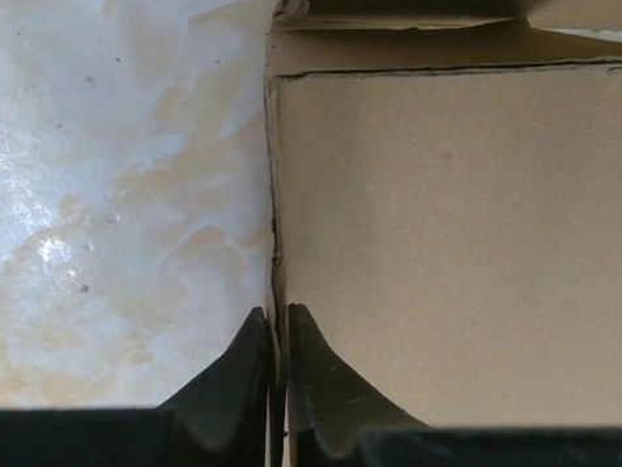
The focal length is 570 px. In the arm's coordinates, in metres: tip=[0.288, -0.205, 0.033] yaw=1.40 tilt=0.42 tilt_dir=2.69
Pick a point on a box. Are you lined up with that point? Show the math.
Box: at (550, 166)
Going straight down, the gripper lands at: (274, 284)
Error right in the picture ≈ 0.077 m
Error up in the picture ≈ 0.034 m
Picture right, in the arm's axes = (cos(yaw), sin(yaw)) = (cos(1.40), sin(1.40)) = (0.170, 0.985)
Picture up, in the arm's axes = (-sin(yaw), cos(yaw)) = (-0.985, 0.170)
Move = error right × picture right + error up × picture up = 0.077 × (0.170, 0.985) + 0.034 × (-0.985, 0.170) = (-0.020, 0.082) m
New position = tip + move = (0.288, -0.205) + (-0.020, 0.082) = (0.268, -0.123) m
Distance to move = √((-0.020)² + 0.082²) = 0.084 m
Lined up (within 0.02 m)? 0.084 ≥ 0.02, so no
